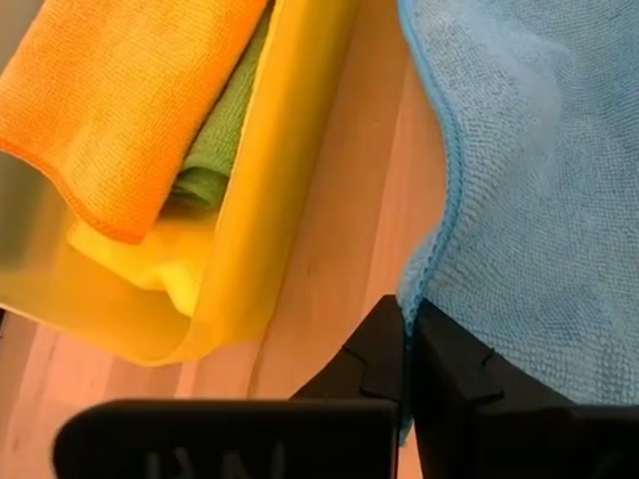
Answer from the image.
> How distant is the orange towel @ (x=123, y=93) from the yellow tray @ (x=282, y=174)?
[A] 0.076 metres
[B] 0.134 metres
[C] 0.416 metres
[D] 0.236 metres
A
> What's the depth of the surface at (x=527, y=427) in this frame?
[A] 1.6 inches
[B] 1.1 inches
A
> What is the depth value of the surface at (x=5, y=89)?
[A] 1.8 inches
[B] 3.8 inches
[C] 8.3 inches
C
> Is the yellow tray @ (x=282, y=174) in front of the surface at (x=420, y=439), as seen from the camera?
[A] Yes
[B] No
B
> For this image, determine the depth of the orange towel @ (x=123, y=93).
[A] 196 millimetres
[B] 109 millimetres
A
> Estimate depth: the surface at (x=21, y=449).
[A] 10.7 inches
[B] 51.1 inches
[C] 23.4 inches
A
